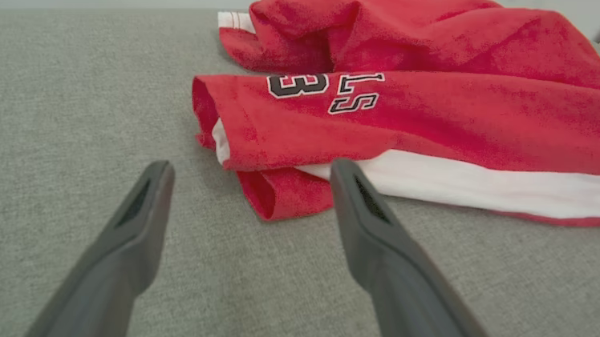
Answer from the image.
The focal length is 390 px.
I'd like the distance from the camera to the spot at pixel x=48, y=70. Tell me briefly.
Roughly 209 millimetres from the viewpoint.
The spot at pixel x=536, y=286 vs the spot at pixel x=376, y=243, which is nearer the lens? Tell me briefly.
The spot at pixel x=376, y=243, I think.
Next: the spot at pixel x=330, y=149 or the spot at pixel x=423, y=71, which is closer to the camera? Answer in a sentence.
That's the spot at pixel x=330, y=149.
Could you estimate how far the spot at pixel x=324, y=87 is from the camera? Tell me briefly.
Estimated at 204 millimetres.
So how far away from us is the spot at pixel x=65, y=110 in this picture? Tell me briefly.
Roughly 189 millimetres.
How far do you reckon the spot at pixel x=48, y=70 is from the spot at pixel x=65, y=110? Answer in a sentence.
They're about 43 millimetres apart.
